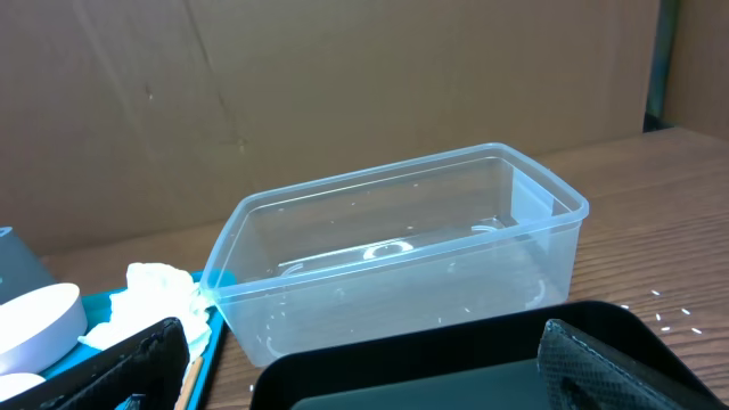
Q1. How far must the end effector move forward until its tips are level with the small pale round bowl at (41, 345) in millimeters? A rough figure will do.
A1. 196 millimeters

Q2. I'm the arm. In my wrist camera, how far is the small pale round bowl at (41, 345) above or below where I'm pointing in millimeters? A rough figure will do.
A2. down 206 millimeters

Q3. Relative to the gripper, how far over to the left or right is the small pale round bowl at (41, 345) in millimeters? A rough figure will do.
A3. left 316 millimeters

